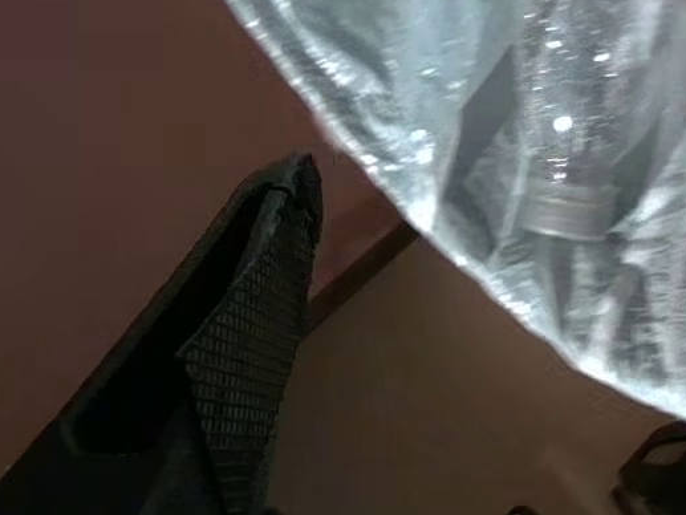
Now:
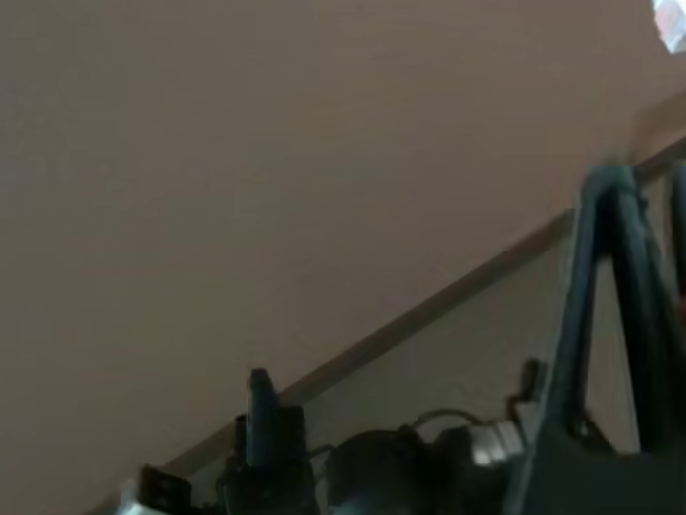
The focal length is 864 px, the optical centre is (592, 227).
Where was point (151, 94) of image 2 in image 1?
out of view
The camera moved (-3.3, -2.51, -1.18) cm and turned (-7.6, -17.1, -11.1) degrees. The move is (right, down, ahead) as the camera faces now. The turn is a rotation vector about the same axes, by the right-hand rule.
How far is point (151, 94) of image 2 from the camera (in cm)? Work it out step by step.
Match in image 1: out of view, so can't triangulate
Depth by eye ≈ 67.6 cm
